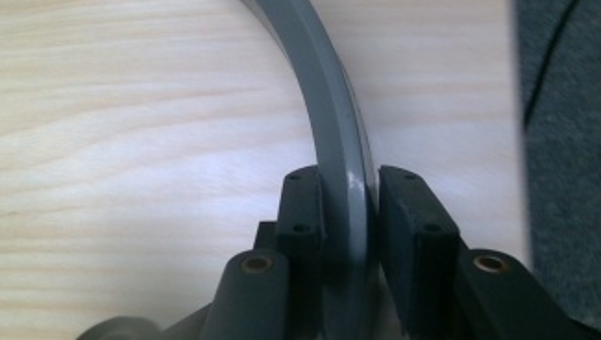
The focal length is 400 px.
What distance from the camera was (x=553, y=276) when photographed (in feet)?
2.261

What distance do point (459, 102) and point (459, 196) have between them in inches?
1.09

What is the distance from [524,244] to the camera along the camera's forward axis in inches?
4.10

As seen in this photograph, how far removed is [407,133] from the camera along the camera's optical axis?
11.7cm

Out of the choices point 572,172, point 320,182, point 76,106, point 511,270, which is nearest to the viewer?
point 511,270

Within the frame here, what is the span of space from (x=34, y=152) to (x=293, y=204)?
0.365ft

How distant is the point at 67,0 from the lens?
155 millimetres

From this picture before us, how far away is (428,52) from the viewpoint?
0.397 feet

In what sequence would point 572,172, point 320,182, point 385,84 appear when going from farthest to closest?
1. point 572,172
2. point 385,84
3. point 320,182

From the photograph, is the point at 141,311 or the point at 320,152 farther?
the point at 141,311

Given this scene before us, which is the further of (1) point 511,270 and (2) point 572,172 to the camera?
(2) point 572,172

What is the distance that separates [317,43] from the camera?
0.309ft

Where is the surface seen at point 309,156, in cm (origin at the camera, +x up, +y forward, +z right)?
(0.4, 12.2, 0.3)

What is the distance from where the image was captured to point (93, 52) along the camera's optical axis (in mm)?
147

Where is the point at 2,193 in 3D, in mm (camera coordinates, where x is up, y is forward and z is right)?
(-8, 141, -103)

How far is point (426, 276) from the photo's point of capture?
70 mm

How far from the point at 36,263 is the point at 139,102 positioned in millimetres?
62

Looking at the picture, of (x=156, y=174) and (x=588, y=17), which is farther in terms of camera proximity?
(x=588, y=17)

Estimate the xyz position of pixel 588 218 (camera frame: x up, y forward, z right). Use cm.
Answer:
(-8.8, 70.0, 52.0)

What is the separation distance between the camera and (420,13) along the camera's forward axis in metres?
0.124

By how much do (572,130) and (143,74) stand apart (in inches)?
32.68

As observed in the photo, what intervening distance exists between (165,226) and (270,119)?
0.047 m
